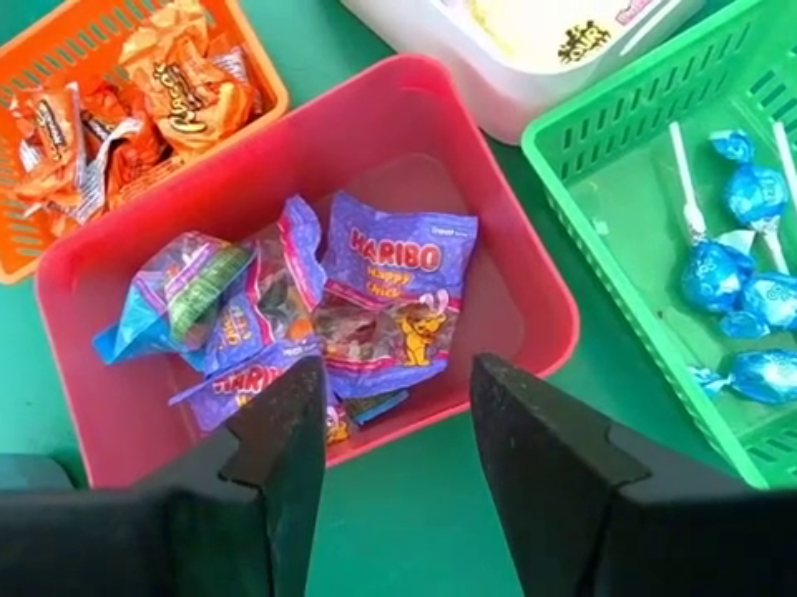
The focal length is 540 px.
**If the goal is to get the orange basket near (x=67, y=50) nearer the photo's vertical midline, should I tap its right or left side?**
left

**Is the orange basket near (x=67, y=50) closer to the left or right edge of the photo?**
left

